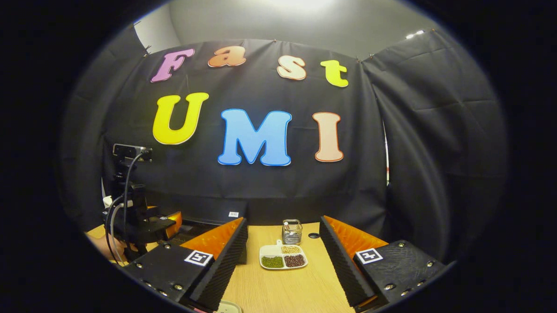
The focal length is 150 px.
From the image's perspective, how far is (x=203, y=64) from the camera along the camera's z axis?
67.6 cm

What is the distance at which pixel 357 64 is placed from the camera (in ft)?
2.869

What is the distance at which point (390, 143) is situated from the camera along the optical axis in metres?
0.693

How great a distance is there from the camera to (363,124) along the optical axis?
2.552 feet

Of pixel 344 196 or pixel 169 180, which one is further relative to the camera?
pixel 344 196

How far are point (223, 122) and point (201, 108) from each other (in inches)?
6.20

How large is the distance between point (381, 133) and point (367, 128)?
10.5cm

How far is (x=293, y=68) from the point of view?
0.774m

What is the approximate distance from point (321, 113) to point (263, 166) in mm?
445

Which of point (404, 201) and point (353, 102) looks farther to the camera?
point (353, 102)

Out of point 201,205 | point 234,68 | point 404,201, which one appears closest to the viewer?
point 201,205

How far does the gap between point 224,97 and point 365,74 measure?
3.352 feet

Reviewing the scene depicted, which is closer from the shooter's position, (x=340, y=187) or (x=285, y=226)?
(x=285, y=226)

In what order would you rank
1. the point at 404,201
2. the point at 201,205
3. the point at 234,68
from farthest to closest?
1. the point at 234,68
2. the point at 404,201
3. the point at 201,205

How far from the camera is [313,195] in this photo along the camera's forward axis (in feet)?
2.326

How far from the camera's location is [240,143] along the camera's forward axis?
667 mm

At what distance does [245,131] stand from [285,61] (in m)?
0.600

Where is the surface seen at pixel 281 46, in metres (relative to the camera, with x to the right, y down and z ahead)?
(0.012, -0.881, 0.788)

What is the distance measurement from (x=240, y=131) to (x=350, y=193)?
2.229ft

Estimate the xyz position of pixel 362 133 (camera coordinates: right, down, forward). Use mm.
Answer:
(488, -152, 772)

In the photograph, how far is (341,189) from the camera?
0.737m

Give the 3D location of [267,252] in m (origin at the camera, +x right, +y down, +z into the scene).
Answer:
(-0.042, 0.373, 0.417)

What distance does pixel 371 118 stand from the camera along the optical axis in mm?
772
